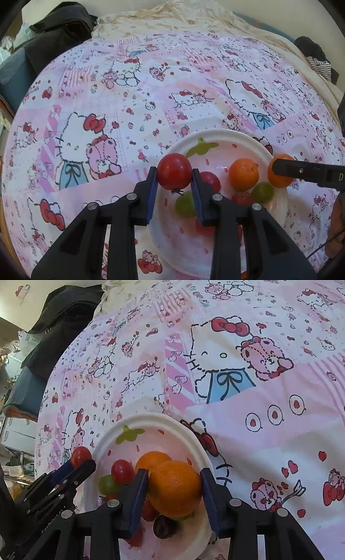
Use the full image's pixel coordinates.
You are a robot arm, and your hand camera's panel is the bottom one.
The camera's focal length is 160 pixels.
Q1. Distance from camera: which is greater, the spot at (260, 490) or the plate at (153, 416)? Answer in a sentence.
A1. Given the spot at (260, 490) and the plate at (153, 416), the farther one from the lens is the plate at (153, 416).

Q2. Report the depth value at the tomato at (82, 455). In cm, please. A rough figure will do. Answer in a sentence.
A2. From where the picture was taken, the tomato at (82, 455) is about 18 centimetres away.

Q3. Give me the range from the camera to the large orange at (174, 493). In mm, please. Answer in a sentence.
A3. Seen from the camera, the large orange at (174, 493) lies at a depth of 99 millimetres.

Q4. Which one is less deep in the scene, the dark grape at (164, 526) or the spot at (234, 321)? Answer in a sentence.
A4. Measured from the camera, the closer of the dark grape at (164, 526) and the spot at (234, 321) is the dark grape at (164, 526).

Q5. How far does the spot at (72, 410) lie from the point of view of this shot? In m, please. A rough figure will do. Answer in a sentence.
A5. Measured from the camera, the spot at (72, 410) is 0.33 metres away.

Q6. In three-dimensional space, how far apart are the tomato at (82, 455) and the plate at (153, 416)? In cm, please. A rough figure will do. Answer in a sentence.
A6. The segment joining the tomato at (82, 455) and the plate at (153, 416) has a length of 10 centimetres.

